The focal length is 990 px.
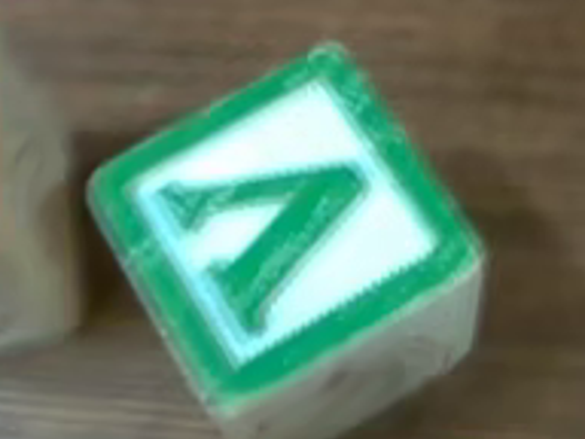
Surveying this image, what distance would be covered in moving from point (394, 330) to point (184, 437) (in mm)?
38

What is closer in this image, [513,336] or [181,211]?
[181,211]

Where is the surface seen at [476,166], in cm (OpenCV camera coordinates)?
(2.5, -0.7, 13.2)

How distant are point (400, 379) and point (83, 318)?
43 millimetres

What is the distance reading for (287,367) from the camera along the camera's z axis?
0.09 meters

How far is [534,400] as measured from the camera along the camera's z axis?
0.12 metres

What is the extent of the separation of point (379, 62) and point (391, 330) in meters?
0.06

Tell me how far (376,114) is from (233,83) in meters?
0.04

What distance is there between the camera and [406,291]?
0.10 m

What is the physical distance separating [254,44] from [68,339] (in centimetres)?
4.9

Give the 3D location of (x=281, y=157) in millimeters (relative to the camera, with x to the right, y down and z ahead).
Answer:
(-1, -6, 103)

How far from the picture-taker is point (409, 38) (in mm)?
141

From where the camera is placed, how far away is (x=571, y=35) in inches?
5.45

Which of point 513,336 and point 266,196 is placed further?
point 513,336

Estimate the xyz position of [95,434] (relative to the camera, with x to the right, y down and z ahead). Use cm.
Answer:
(-2.4, 2.7, 12.4)

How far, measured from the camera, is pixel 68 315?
128 mm

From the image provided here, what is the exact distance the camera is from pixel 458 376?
0.12m

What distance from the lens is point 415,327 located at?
10.0cm

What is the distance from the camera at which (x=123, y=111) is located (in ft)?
0.47

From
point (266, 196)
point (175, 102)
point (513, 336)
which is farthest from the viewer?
point (175, 102)

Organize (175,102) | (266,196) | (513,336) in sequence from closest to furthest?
(266,196)
(513,336)
(175,102)

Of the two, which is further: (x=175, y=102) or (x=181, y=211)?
(x=175, y=102)
